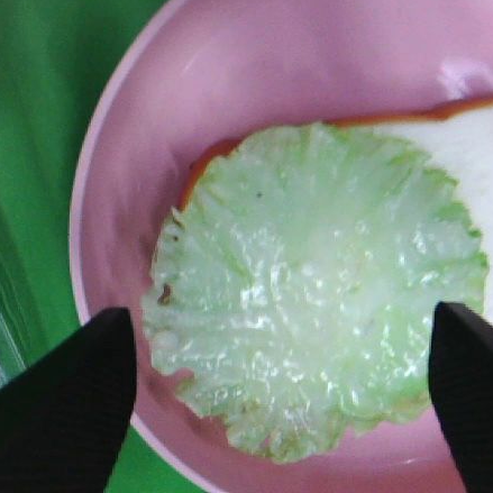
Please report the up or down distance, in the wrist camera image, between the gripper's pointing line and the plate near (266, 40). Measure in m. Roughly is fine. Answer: Up by 0.06 metres.
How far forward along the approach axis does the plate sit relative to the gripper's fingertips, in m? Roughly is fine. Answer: 0.09 metres.
